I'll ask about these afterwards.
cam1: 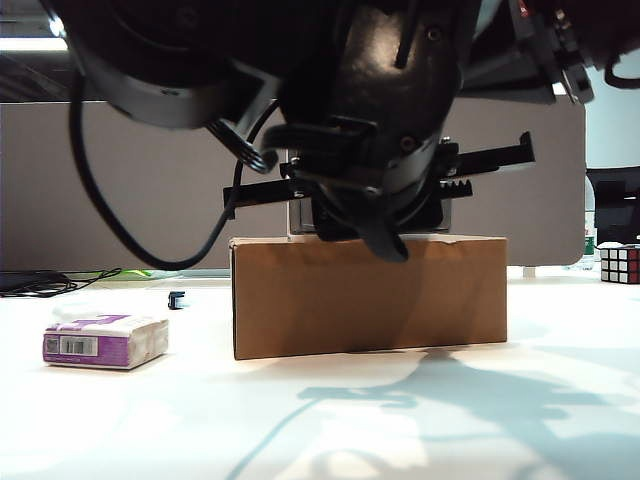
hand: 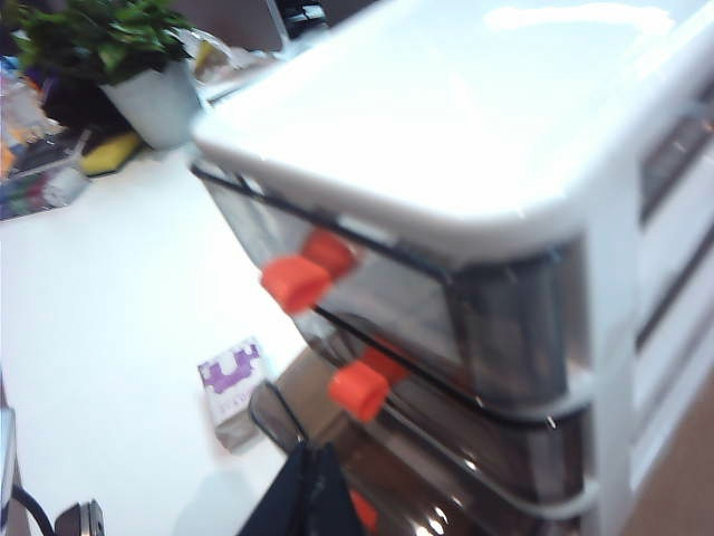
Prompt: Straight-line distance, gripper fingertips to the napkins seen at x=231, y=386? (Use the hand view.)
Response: 30.2 cm

